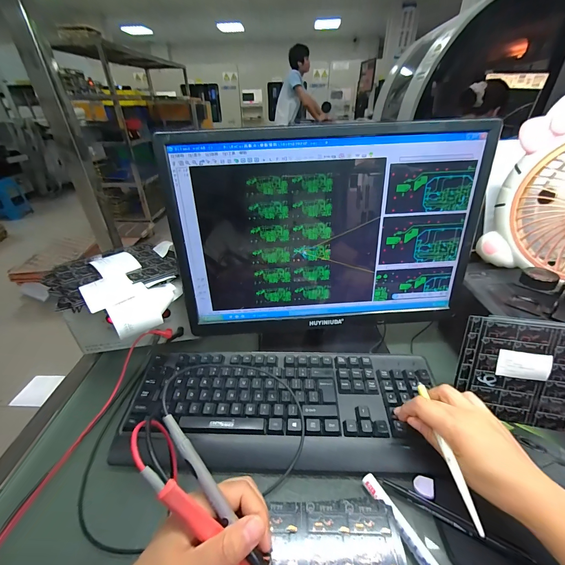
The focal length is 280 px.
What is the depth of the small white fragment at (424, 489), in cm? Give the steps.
Edges: (423, 476), (424, 498)
Real size ≈ 2.5 cm
Size in pixels = √((424 - 423)² + (498 - 476)²) = 22 px
Distance from the camera = focal length · real size / size in pixels = 280 · 2.5 / 22 = 31.8 cm
